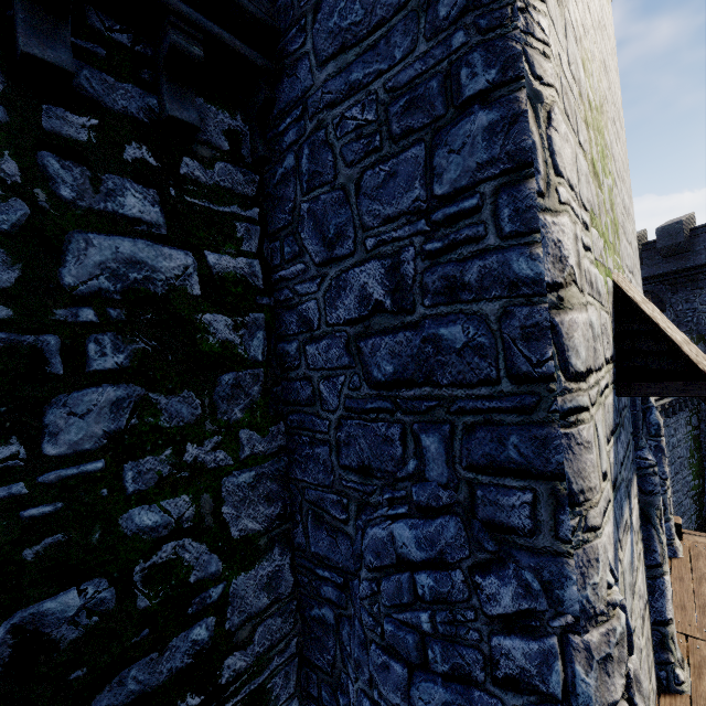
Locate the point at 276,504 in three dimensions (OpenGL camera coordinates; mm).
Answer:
(-872, -1725, -4016)

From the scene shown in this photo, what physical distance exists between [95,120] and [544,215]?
3.70m

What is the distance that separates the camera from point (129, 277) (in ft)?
10.2

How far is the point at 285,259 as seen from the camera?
4043 millimetres

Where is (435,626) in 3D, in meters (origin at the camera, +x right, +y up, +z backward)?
(0.61, -2.02, -2.61)

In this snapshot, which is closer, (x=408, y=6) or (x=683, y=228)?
(x=408, y=6)

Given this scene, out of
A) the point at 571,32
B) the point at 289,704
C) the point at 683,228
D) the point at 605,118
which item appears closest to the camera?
the point at 571,32

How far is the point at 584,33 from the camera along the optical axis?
4199mm

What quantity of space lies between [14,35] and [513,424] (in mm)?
4661

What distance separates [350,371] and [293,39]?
3.61 metres

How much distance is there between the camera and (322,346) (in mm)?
3689

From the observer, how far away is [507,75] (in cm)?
244

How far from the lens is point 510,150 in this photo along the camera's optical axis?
8.00ft

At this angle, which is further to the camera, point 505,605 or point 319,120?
point 319,120

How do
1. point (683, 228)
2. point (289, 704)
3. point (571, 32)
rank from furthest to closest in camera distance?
point (683, 228), point (289, 704), point (571, 32)

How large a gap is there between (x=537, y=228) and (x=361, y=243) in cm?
149

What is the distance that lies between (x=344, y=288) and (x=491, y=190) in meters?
1.52

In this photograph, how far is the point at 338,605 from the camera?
3.70 metres

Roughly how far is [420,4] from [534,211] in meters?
1.94

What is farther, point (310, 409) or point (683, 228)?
point (683, 228)

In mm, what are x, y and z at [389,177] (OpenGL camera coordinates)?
(318, 1512, -3033)

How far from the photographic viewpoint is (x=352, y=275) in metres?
3.37

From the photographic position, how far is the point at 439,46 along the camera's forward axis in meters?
2.68
